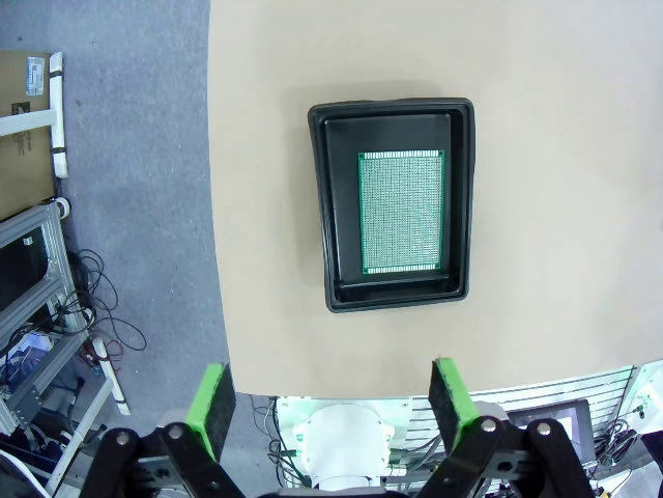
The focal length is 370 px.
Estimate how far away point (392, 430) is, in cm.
63.6
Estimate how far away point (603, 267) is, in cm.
37.5
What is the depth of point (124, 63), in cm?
104.5
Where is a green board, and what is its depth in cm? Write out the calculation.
Location: (401, 182)
Endpoints: (401, 151), (401, 271)
Apparent size = 271 - 151 = 120 px
True size ≈ 11.8 cm
Distance from the camera = focal length * true size / apparent size = 370 * 11.8 / 120 = 36.4 cm
